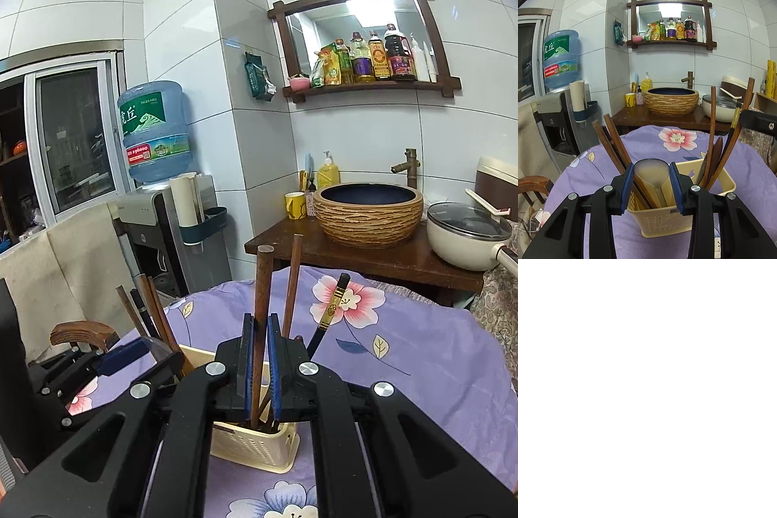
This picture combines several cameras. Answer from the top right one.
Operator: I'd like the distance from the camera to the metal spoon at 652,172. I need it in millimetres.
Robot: Close to 119 millimetres.
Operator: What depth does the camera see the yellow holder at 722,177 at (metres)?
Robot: Its depth is about 0.148 metres.
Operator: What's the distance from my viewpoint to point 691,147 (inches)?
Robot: About 17.9 inches from the camera.
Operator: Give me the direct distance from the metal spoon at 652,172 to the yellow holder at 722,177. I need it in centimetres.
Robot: roughly 11.5 centimetres
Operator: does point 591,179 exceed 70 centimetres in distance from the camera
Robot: no
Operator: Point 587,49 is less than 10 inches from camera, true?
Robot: no
